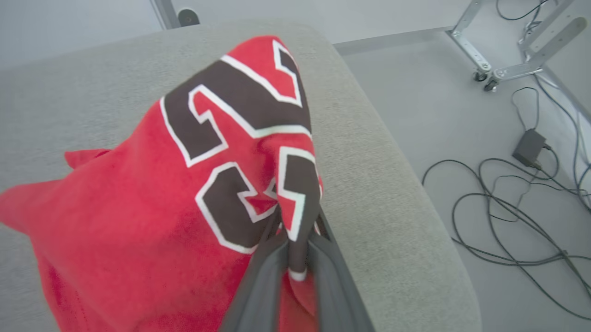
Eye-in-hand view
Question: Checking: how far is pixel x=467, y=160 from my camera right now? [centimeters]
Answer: 63.1 centimeters

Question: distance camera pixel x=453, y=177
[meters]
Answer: 0.612 meters

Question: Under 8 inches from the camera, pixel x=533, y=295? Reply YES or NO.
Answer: NO

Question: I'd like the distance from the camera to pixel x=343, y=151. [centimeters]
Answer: 24.8 centimeters

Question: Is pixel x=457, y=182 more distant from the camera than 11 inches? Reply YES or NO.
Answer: YES

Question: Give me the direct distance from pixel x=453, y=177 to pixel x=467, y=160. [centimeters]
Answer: 7.3 centimeters

